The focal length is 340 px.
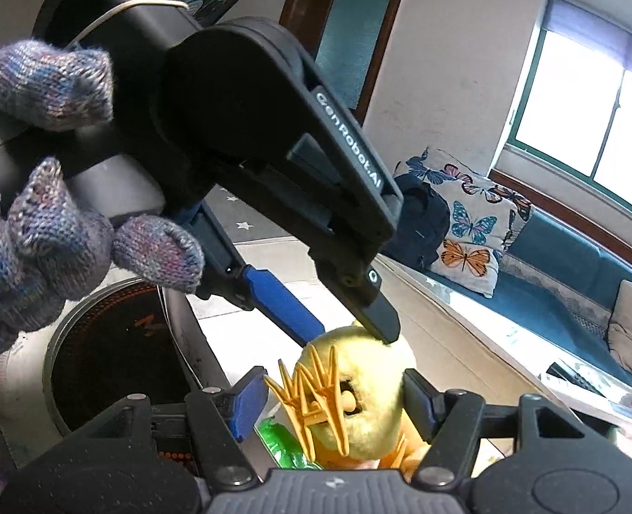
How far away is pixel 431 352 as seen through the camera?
0.850 ft

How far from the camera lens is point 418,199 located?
1.26 m

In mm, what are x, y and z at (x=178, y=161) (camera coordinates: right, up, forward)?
(-41, 29, 95)

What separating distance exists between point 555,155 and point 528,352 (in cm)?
219.3

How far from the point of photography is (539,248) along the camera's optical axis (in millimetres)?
1391

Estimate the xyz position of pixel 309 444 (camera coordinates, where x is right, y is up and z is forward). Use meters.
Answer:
(-0.003, -0.067, 0.111)

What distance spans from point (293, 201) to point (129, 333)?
209 mm

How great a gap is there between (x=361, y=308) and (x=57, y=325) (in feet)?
0.83

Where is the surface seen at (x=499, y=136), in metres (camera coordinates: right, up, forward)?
(0.927, 0.645, 1.516)

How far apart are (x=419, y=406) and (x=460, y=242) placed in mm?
1346

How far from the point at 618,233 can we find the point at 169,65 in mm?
2485

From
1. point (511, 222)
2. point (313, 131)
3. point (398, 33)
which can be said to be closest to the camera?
point (313, 131)

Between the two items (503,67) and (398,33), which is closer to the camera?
(503,67)

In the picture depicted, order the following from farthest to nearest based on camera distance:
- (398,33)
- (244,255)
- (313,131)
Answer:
(398,33) → (244,255) → (313,131)

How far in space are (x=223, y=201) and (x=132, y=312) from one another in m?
0.30

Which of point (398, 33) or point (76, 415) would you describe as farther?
point (398, 33)

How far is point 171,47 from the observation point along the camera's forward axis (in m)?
0.08

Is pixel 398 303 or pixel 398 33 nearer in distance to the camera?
pixel 398 303

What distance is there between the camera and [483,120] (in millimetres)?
1529

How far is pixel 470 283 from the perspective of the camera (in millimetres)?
1236

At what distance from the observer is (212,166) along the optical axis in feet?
0.33

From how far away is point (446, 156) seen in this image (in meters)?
1.53

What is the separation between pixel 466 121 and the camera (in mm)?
1576
